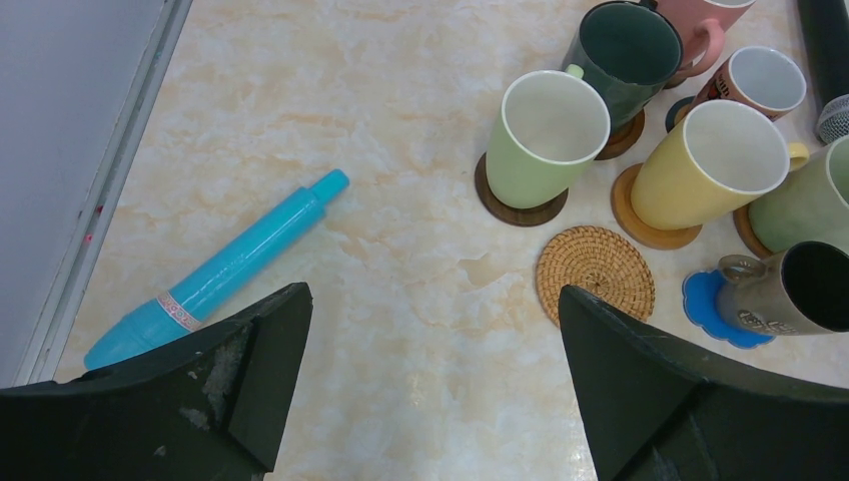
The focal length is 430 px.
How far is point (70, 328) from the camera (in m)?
0.35
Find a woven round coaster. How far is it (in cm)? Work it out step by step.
Pixel: (591, 260)
Edge pixels: (536, 277), (650, 271)
Size in the image = sqrt((650 - 536)^2 + (277 - 271)^2) = 114 px
True size ≈ 10.7 cm
Depth = focal length * true size / size in the image = 430 * 10.7 / 114 = 40.4 cm
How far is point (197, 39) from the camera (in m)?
0.44
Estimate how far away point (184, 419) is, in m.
0.08
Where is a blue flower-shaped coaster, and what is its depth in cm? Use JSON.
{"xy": [703, 283], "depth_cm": 39.3}
